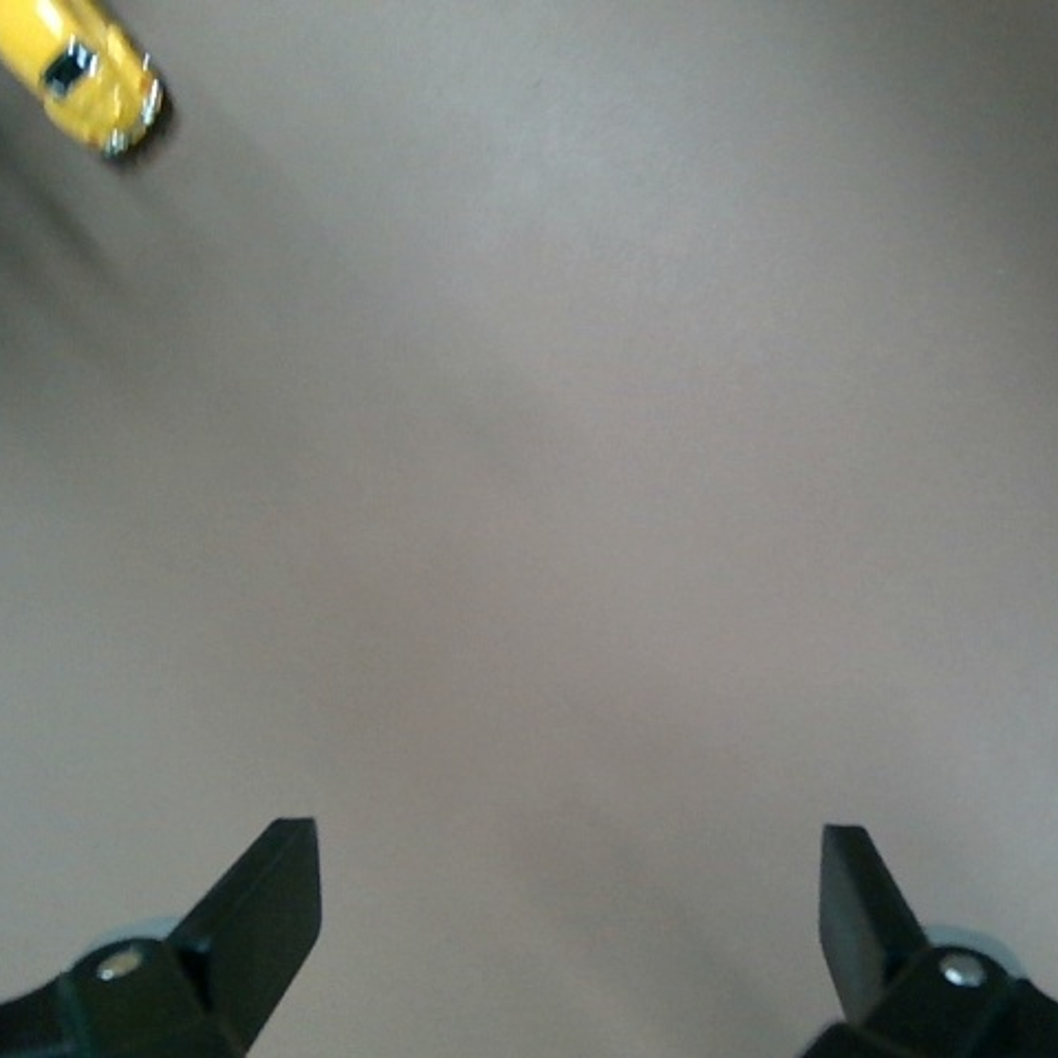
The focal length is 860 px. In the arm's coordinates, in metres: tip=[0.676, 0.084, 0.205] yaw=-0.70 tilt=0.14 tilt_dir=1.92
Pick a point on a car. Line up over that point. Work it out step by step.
Car: at (67, 71)
Where the gripper would land: (661, 649)
Error right in the image ≈ -0.243 m
Error up in the image ≈ 0.246 m
Image right, in the arm's axes = (cos(yaw), sin(yaw)) = (cos(-0.70), sin(-0.70)) = (0.765, -0.644)
Image up, in the arm's axes = (-sin(yaw), cos(yaw)) = (0.644, 0.765)
Move = error right × image right + error up × image up = -0.243 × (0.765, -0.644) + 0.246 × (0.644, 0.765) = (-0.027, 0.345) m
Goal = tip + move = (0.676, 0.084) + (-0.027, 0.345) = (0.649, 0.429) m
Length of the move = √((-0.027)² + 0.345²) = 0.346 m
Lined up before moving (within 0.02 m)? 0.346 ≥ 0.02, so no
